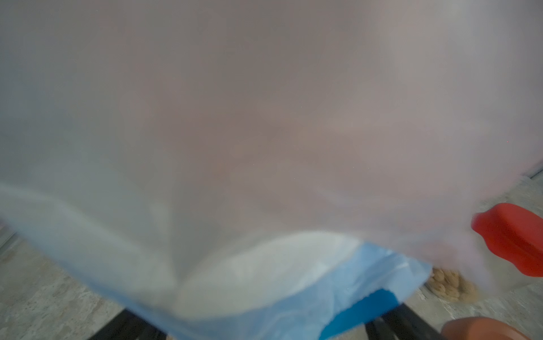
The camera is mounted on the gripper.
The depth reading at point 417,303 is 24.7 centimetres.
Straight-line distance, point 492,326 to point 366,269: 15.3 centimetres.
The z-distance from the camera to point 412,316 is 6.6 centimetres.
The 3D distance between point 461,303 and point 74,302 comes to 46.4 centimetres.
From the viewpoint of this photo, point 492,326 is 13.8 centimetres away.
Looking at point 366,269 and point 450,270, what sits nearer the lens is point 366,269.
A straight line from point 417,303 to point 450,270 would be 6.1 centimetres long.
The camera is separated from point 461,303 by 25.6 centimetres.
